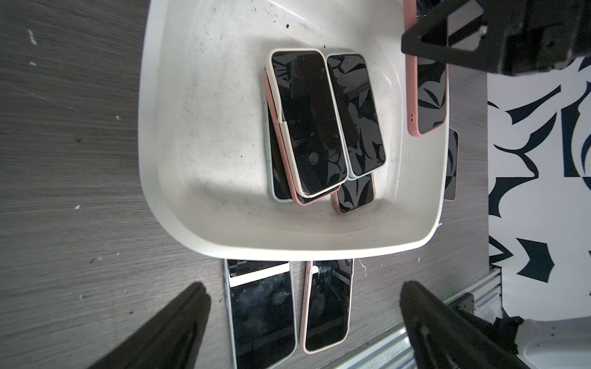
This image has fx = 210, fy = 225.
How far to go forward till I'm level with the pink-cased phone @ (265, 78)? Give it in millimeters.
Around 180 mm forward.
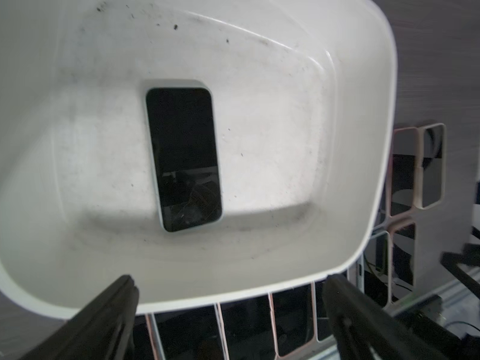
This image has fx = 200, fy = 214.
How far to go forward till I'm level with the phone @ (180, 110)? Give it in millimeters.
Around 158 mm forward.
